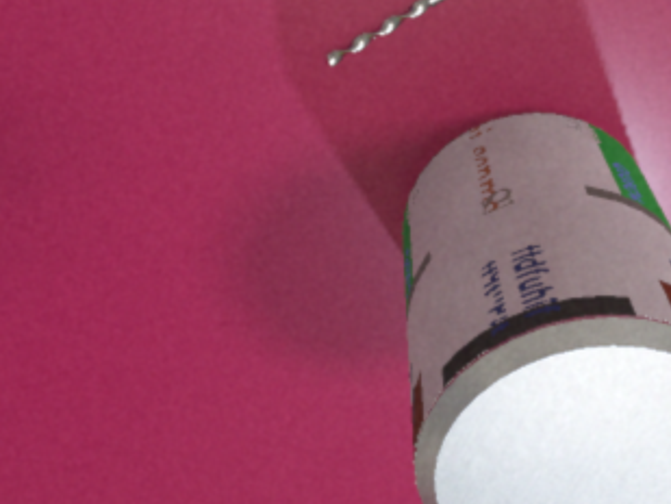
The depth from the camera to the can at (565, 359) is 178 mm.
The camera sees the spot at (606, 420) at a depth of 185 mm.
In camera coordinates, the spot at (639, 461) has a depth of 190 mm.
